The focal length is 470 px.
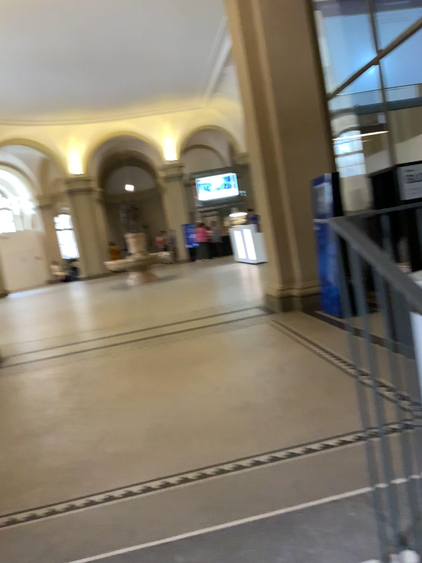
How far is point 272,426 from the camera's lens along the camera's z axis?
2.38 m

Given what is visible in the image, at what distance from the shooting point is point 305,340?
156 inches

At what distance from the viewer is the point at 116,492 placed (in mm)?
2004

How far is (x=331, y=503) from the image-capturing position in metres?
1.66

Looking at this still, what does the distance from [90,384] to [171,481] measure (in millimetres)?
1892

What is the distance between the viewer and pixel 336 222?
49.6 inches

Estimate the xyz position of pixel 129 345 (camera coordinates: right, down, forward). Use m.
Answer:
(-0.87, 0.69, 4.98)

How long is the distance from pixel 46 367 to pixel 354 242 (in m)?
4.06

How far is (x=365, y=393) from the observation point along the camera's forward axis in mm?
2449

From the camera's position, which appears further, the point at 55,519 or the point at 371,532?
the point at 55,519

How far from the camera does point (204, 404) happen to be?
2871mm

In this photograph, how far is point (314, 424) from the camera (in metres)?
2.32

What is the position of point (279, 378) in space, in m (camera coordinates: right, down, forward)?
(0.45, 0.65, 3.12)

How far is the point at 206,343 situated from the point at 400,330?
3.50 metres

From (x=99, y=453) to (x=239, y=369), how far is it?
52.1 inches

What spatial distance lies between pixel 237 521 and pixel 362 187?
2.67 metres

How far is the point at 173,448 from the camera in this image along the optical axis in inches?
91.5

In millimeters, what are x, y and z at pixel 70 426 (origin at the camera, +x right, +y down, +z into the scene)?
(-868, 900, 2885)

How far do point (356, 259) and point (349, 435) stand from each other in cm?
120
